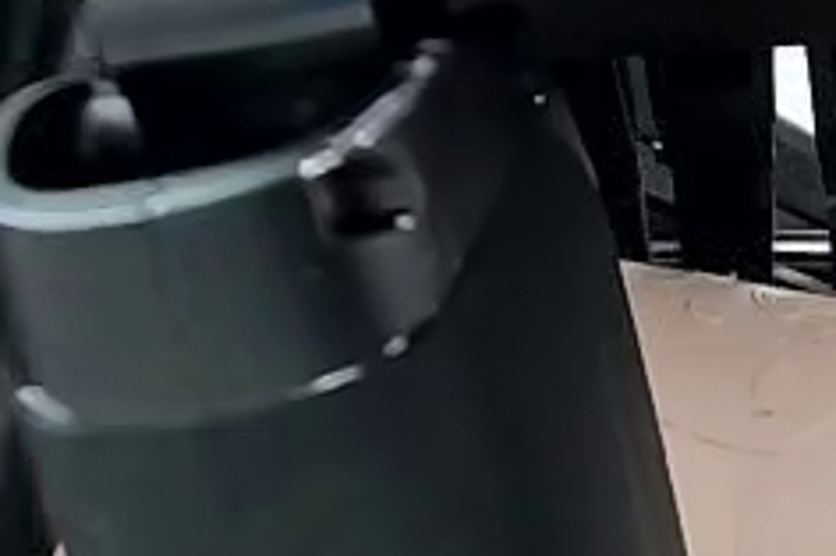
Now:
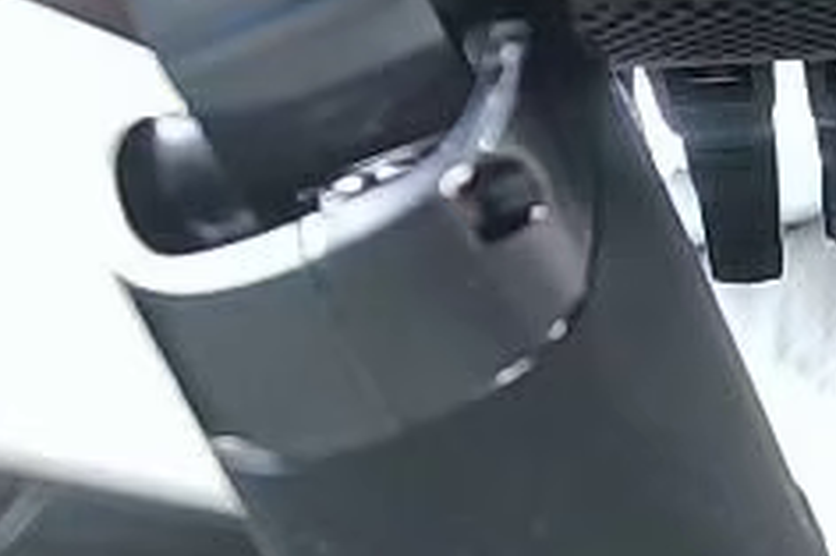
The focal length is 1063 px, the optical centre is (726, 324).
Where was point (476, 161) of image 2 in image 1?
moved
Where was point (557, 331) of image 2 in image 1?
moved
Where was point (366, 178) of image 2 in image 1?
moved
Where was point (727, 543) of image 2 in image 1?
on the gripper
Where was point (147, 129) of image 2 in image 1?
on the gripper
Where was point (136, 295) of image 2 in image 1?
moved
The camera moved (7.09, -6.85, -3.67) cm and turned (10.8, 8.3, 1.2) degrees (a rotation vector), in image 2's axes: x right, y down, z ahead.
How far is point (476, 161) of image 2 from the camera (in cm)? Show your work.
Same point in image 1: it moved, so can't triangulate
Depth by eye: about 6.0 cm
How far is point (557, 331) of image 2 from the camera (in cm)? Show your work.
Same point in image 1: it moved, so can't triangulate
Depth by eye: about 6.5 cm
